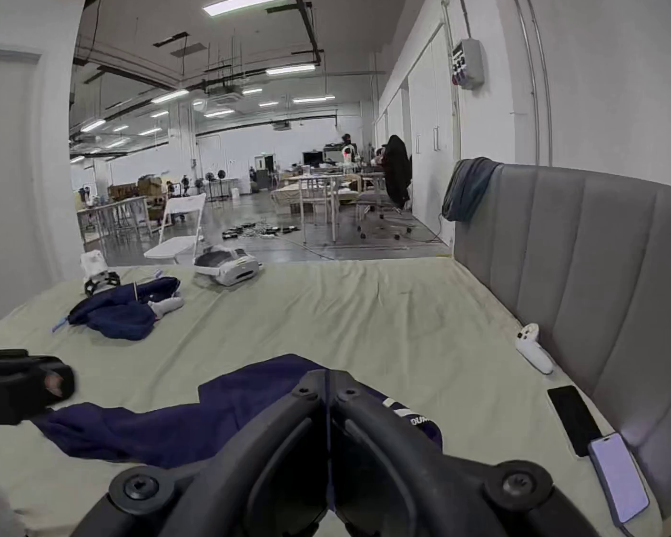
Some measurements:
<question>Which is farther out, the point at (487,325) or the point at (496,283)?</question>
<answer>point at (496,283)</answer>
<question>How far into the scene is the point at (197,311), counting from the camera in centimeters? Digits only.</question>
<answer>71.2</answer>
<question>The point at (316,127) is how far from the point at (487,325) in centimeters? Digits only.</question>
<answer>578.5</answer>
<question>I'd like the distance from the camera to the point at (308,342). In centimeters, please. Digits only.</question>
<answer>58.2</answer>
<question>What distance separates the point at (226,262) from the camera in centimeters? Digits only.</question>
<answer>89.1</answer>
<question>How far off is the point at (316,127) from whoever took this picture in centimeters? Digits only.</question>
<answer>535.0</answer>
